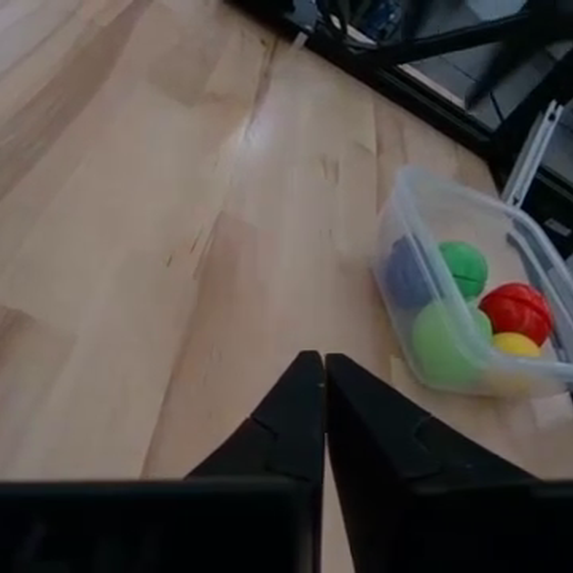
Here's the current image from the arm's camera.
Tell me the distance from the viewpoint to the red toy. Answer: 37.8 cm from the camera.
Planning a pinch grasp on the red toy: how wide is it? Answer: Around 5.2 cm across.
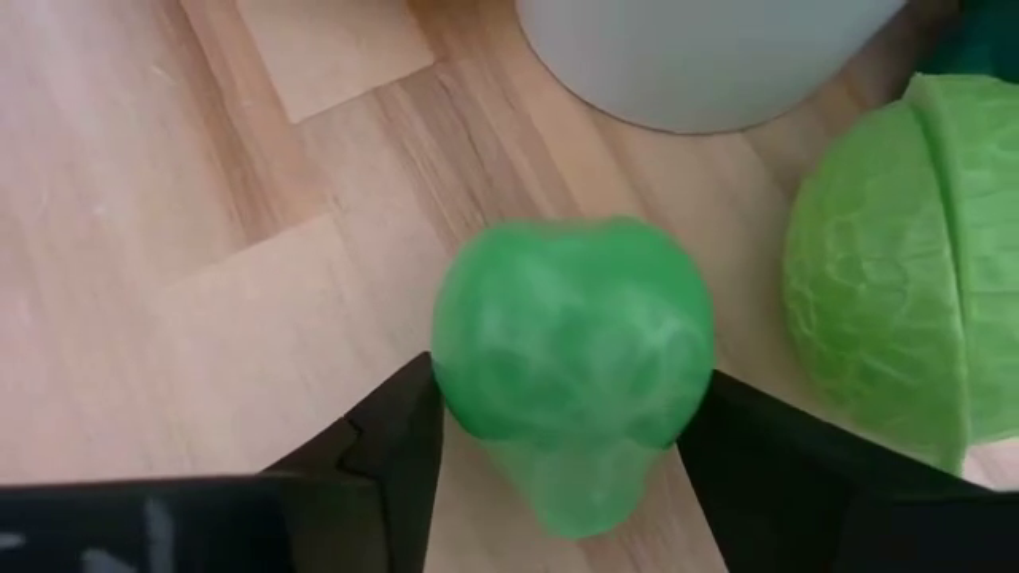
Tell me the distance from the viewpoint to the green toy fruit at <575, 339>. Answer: 7.7 cm from the camera.
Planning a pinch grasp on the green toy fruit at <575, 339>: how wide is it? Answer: Around 4.6 cm across.
